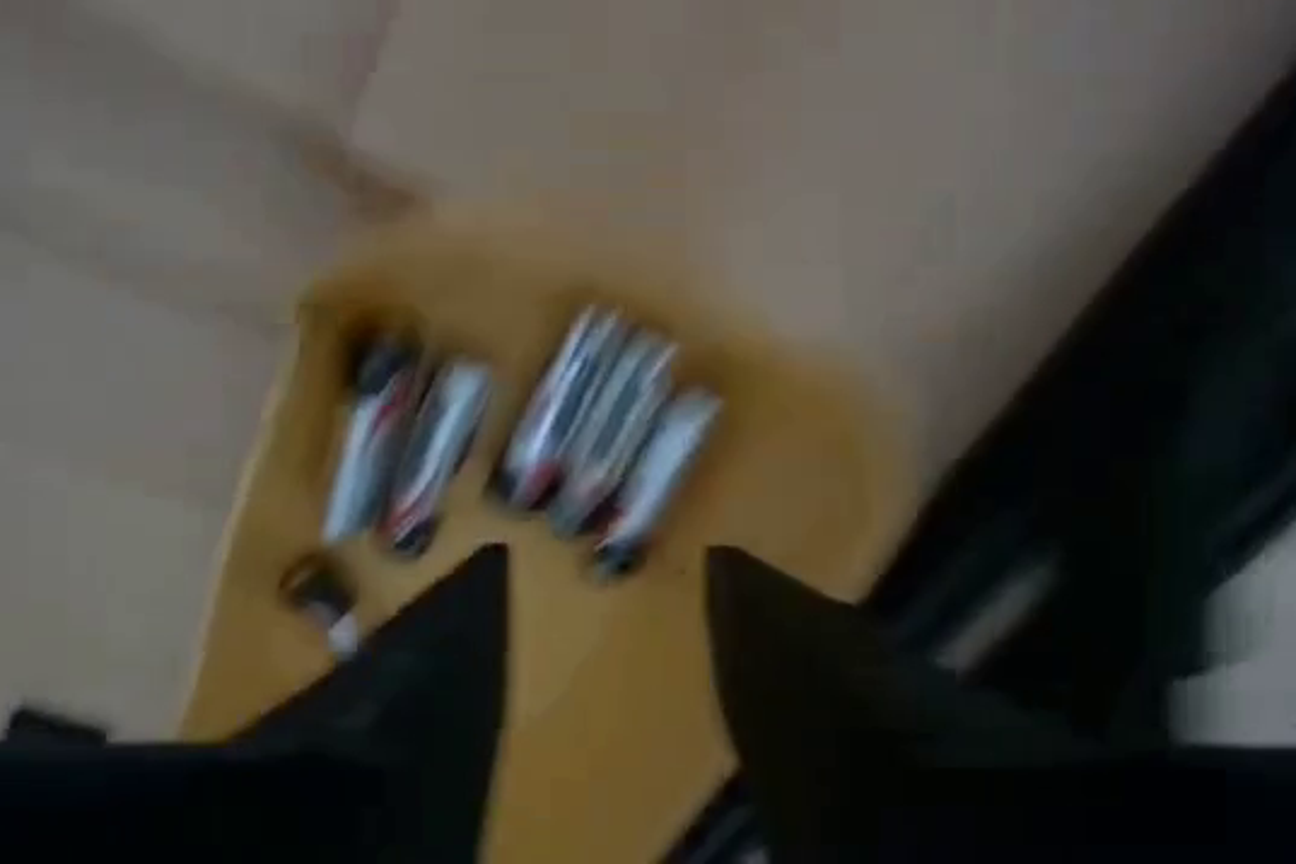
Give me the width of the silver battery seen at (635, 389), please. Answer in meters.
0.015m
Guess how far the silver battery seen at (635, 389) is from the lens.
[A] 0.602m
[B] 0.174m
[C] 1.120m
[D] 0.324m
[B]
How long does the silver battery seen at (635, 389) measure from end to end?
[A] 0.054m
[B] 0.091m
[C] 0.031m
[A]
